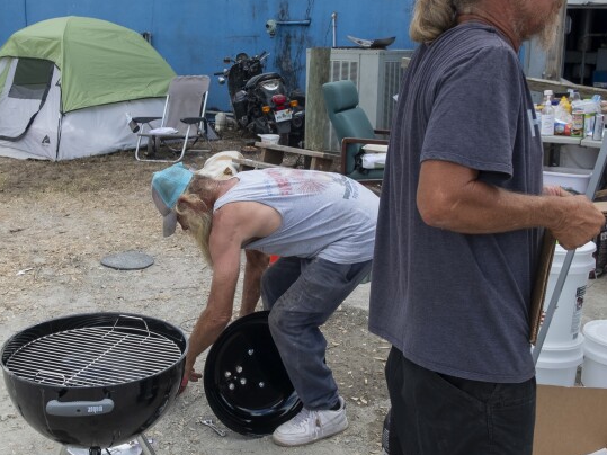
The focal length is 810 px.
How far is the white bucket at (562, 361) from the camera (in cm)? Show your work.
Edge pixels: (573, 339), (573, 386)
Actual size ≈ 21.0 cm
Size in the image = 386 - 339 = 47 px
Distance = focal length · actual size / size in the image = 810 · 21.0 / 47 = 361.9 cm
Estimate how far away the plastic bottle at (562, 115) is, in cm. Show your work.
Edge pixels: (563, 95), (563, 134)
Actual size ≈ 31.8 cm
Size in the image = 134 - 95 = 39 px
Distance = focal length · actual size / size in the image = 810 · 31.8 / 39 = 660.5 cm
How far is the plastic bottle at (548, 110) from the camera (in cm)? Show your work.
Edge pixels: (547, 89), (546, 136)
Actual size ≈ 38.1 cm
Size in the image = √((547 - 546)² + (136 - 89)²) = 47 px
Distance = focal length · actual size / size in the image = 810 · 38.1 / 47 = 656.6 cm
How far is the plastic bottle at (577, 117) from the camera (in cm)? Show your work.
Edge pixels: (578, 101), (577, 136)
Actual size ≈ 28.4 cm
Size in the image = √((578 - 577)² + (136 - 101)²) = 35 px
Distance = focal length · actual size / size in the image = 810 · 28.4 / 35 = 657.3 cm
